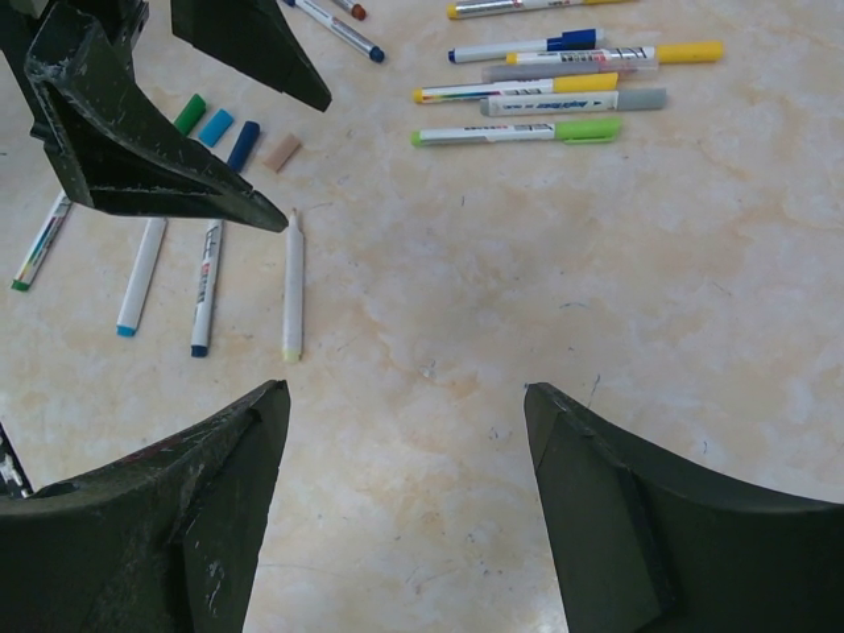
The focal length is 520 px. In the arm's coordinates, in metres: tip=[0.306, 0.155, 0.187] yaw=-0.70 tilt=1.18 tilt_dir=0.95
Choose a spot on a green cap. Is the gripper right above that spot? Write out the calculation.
Green cap: at (594, 131)
Going straight down, the gripper lands at: (462, 439)
Offset right in the image: about 0.093 m
Offset up in the image: about 0.196 m
Image right, in the arm's axes = (cos(yaw), sin(yaw)) = (cos(-0.70), sin(-0.70)) = (0.765, -0.644)
Image up, in the arm's axes = (-sin(yaw), cos(yaw)) = (0.644, 0.765)
Move = offset right * image right + offset up * image up = 0.093 * (0.765, -0.644) + 0.196 * (0.644, 0.765) = (0.197, 0.090) m
Goal = tip + move = (0.306, 0.155) + (0.197, 0.090) = (0.503, 0.245) m
Distance to move = sqrt(0.197^2 + 0.090^2) = 0.217 m
Lined up (within 0.02 m)? 0.217 >= 0.02, so no
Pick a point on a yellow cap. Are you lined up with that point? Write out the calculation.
Yellow cap: at (699, 52)
Going straight down, the gripper lands at: (462, 439)
Offset right in the image: about 0.166 m
Offset up in the image: about 0.248 m
Image right, in the arm's axes = (cos(yaw), sin(yaw)) = (cos(-0.70), sin(-0.70)) = (0.765, -0.644)
Image up, in the arm's axes = (-sin(yaw), cos(yaw)) = (0.644, 0.765)
Move = offset right * image right + offset up * image up = 0.166 * (0.765, -0.644) + 0.248 * (0.644, 0.765) = (0.287, 0.083) m
Goal = tip + move = (0.306, 0.155) + (0.287, 0.083) = (0.593, 0.238) m
Distance to move = sqrt(0.287^2 + 0.083^2) = 0.299 m
Lined up (within 0.02 m)? 0.299 >= 0.02, so no
